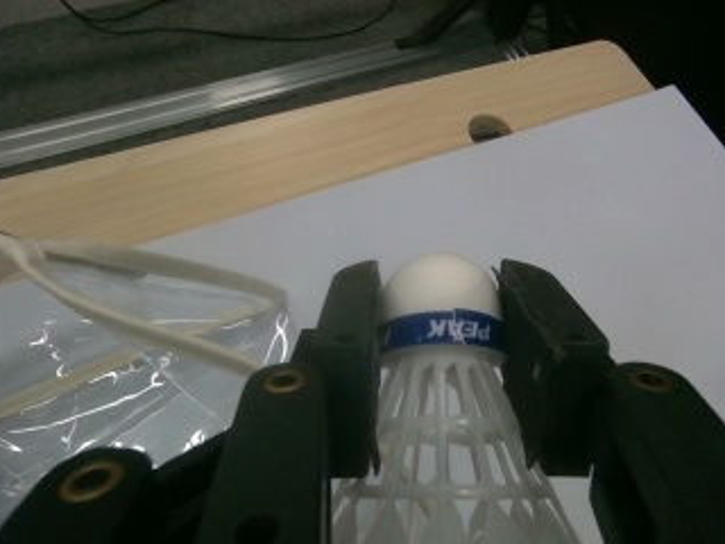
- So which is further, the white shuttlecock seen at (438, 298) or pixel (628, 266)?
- I think pixel (628, 266).
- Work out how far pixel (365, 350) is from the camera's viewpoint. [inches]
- 3.0 in from the camera.
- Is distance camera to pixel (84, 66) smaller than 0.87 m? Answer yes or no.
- no
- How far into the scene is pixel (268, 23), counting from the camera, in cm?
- Approximately 140.2 cm.
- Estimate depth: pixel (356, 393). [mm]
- That's 77 mm.
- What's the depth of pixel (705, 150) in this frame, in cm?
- Approximately 51.6 cm.
